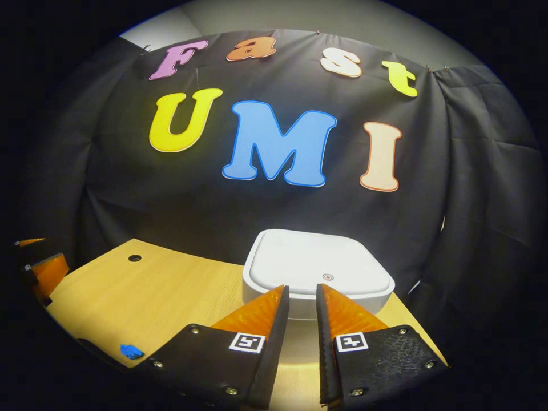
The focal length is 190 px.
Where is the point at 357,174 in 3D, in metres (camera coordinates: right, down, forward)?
(0.286, -0.123, 0.575)

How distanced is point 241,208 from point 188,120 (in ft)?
1.350

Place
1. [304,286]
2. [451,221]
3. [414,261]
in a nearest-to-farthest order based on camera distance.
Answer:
[304,286]
[451,221]
[414,261]

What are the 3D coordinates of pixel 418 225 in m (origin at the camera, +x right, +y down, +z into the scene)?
(0.595, 0.092, 0.581)

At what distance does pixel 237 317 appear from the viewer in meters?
0.091

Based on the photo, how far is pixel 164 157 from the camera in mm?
558

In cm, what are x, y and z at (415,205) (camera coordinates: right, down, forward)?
(56.8, -0.3, 57.7)

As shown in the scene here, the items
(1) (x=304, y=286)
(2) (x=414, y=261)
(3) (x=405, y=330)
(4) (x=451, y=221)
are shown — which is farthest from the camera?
(2) (x=414, y=261)

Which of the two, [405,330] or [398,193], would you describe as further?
[398,193]

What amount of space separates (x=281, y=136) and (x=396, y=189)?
1.584 ft

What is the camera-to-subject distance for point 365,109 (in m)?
0.525

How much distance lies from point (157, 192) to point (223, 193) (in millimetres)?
277

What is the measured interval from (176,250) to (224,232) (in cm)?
24.6

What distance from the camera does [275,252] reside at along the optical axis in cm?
25.6

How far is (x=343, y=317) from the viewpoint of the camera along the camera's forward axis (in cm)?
8.6

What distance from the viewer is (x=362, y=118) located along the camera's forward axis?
20.99 inches

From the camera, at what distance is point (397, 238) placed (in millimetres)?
612

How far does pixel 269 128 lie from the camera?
1.786 feet

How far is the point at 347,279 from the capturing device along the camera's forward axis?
0.613ft

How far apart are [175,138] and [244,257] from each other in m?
0.553

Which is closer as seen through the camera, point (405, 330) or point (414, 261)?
point (405, 330)

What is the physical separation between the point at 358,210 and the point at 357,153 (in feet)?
0.772

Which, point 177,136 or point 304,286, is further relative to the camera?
point 177,136
